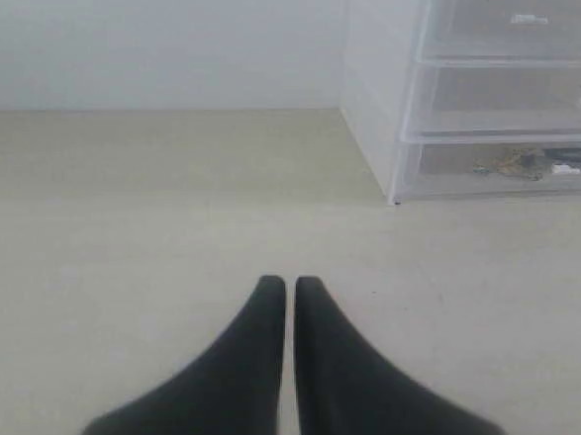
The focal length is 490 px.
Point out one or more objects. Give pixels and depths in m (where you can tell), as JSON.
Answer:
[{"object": "drawer", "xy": [457, 171], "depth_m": 0.484}, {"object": "keys", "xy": [517, 163], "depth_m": 0.483}, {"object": "cord", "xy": [577, 155]}]

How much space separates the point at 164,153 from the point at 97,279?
8.26 inches

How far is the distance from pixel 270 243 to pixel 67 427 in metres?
0.204

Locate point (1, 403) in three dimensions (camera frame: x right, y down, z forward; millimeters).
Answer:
(-171, 110, 298)

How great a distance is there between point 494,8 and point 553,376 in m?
0.282

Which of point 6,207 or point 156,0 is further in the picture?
point 156,0

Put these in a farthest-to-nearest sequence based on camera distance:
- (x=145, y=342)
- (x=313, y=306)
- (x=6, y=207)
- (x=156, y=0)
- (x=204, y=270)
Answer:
(x=156, y=0) → (x=6, y=207) → (x=204, y=270) → (x=145, y=342) → (x=313, y=306)

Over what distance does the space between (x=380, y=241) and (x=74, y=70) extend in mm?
444

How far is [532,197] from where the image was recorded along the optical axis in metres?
0.505

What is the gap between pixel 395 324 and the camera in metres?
0.357

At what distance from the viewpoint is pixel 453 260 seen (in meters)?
0.418

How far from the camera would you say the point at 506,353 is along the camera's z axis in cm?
33.9

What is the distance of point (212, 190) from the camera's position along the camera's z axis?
49.7 cm

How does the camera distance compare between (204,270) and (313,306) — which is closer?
(313,306)

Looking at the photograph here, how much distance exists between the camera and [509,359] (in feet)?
1.099

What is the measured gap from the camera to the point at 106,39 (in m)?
0.594

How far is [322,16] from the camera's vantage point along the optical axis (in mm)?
602

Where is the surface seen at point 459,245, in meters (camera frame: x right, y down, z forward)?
(0.151, 0.025, 0.435)
